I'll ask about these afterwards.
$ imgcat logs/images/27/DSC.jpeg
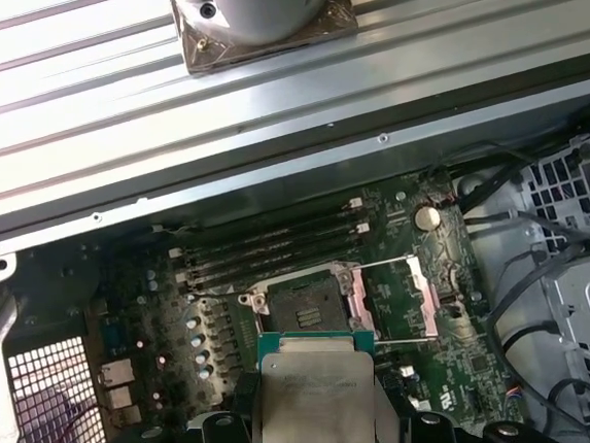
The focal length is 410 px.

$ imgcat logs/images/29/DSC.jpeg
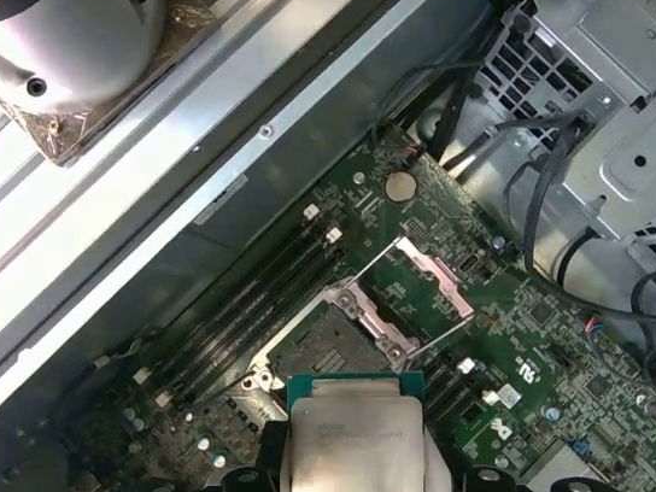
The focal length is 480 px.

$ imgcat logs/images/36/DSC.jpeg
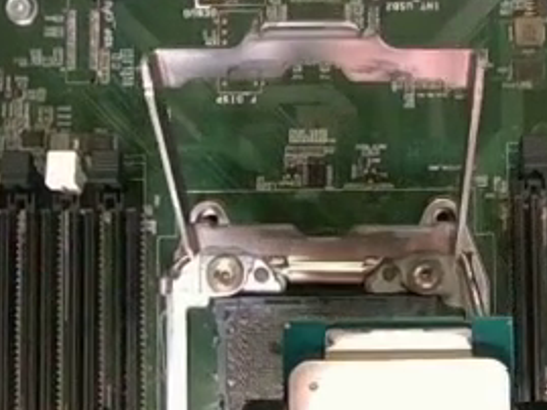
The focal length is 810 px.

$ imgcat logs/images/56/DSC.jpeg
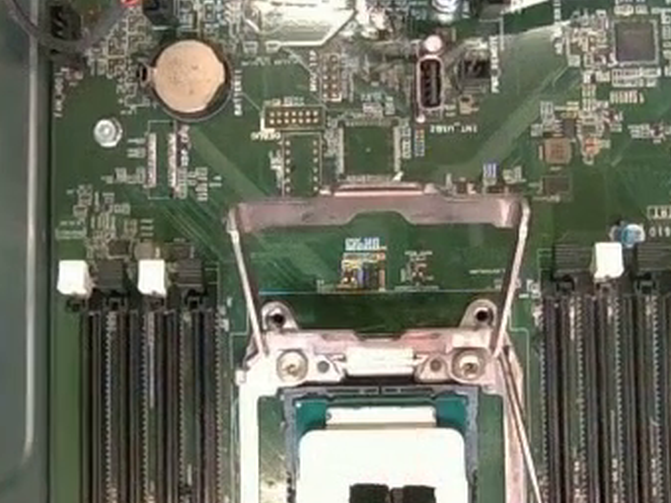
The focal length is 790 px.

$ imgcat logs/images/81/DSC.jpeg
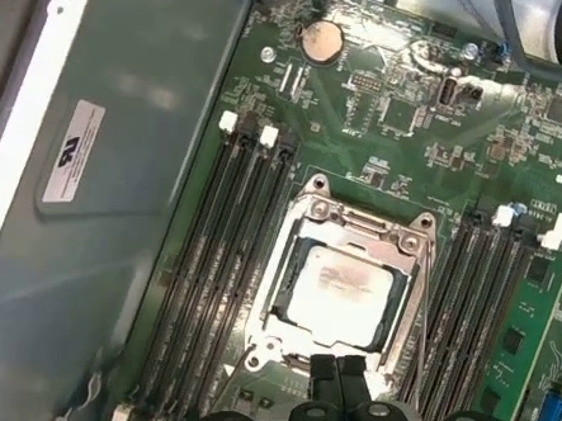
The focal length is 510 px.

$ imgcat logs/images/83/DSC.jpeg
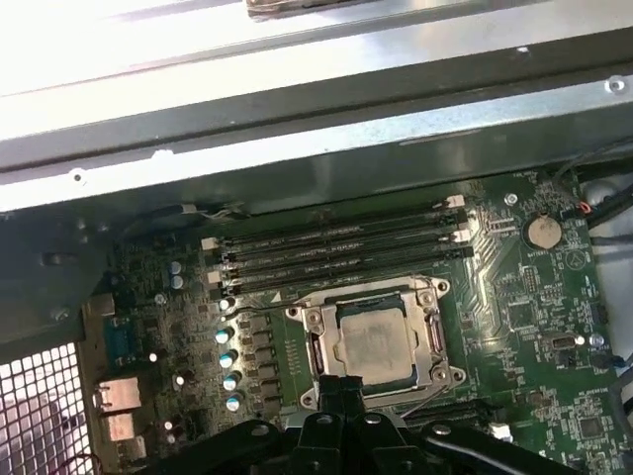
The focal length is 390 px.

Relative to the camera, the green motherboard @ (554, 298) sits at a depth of 9 inches.
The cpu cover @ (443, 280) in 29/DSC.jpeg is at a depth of 11 inches.
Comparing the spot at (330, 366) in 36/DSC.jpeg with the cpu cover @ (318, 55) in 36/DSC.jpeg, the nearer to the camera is the spot at (330, 366) in 36/DSC.jpeg.
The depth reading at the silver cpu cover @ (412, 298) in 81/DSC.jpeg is 10 inches.
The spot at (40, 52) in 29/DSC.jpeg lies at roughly 11 inches from the camera.
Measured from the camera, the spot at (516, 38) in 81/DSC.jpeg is 8 inches away.
